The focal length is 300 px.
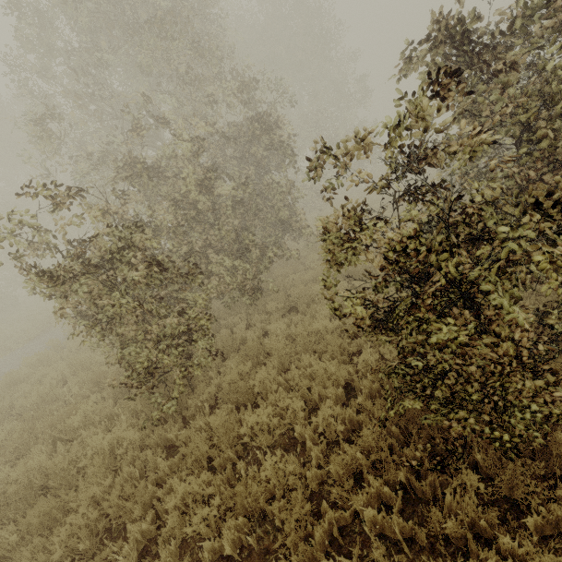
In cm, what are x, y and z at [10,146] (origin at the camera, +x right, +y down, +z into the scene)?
(-1757, -877, 1917)

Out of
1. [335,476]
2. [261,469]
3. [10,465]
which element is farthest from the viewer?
[10,465]

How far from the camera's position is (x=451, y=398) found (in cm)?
306

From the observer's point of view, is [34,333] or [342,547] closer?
[342,547]

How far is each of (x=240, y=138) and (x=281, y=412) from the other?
25.5 feet

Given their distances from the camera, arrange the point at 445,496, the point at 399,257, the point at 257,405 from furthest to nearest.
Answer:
the point at 257,405
the point at 445,496
the point at 399,257

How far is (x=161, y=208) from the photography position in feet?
21.8

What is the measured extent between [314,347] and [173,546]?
3.75m

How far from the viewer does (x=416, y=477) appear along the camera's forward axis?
3697 mm

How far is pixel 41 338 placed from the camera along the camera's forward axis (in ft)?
44.4

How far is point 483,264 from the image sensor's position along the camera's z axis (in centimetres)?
195

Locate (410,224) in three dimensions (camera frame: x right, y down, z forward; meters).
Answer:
(5.03, -2.19, 11.44)

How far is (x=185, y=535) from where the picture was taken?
3.63m

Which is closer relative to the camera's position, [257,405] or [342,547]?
[342,547]

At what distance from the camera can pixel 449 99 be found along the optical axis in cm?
210

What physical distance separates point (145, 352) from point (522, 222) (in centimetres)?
484

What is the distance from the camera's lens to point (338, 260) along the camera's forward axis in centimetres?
275

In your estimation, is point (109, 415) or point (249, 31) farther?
point (249, 31)

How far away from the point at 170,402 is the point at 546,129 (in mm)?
6126

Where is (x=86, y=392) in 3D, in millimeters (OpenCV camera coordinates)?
(-4849, 2779, 7426)

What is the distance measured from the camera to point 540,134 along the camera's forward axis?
10.1ft

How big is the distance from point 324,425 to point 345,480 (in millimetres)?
831

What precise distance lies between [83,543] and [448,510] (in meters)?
4.53
